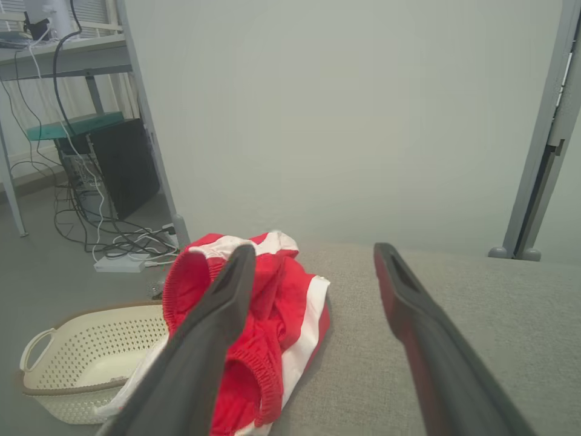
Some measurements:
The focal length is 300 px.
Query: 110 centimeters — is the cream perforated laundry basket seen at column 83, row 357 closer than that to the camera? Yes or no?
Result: Yes
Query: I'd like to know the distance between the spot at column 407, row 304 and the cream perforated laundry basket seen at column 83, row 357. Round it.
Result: 94 centimeters
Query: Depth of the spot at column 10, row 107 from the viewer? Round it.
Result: 225 centimeters
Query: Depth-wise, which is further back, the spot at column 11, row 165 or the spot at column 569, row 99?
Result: The spot at column 11, row 165
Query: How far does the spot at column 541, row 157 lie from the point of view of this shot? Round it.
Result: 58 centimeters
